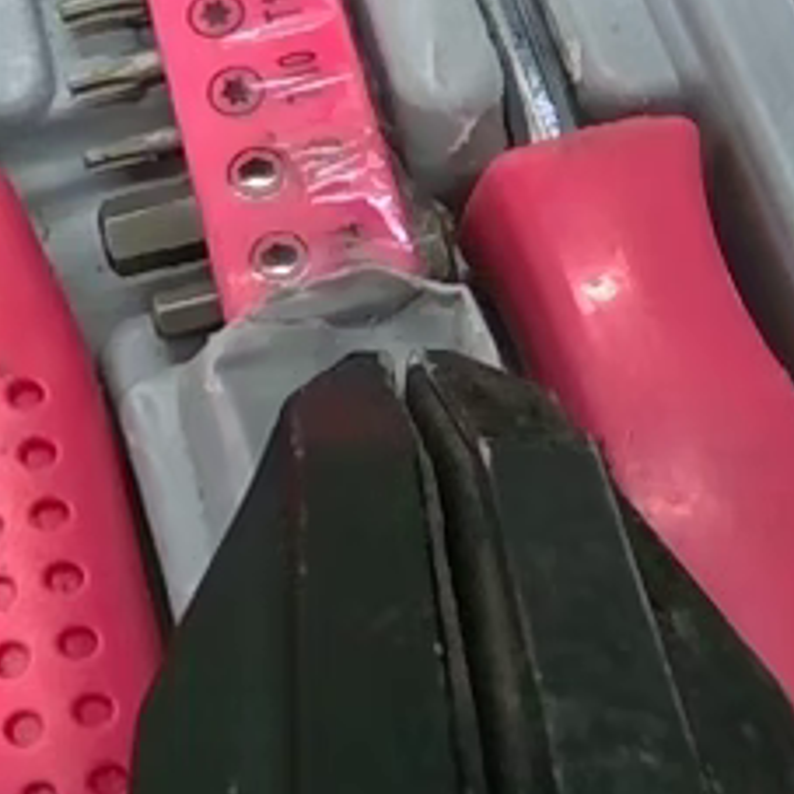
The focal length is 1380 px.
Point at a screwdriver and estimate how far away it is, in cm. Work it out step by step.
Location: (596, 250)
Endpoints: (514, 342), (718, 251)
Size in the image = sqrt((718 - 514)^2 + (342 - 251)^2) = 223 px
Real size: about 1.7 cm
Distance = focal length * real size / size in the image = 1380 * 1.7 / 223 = 10.5 cm
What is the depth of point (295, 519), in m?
0.072
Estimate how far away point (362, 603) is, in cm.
6.6
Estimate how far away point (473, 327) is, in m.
0.104
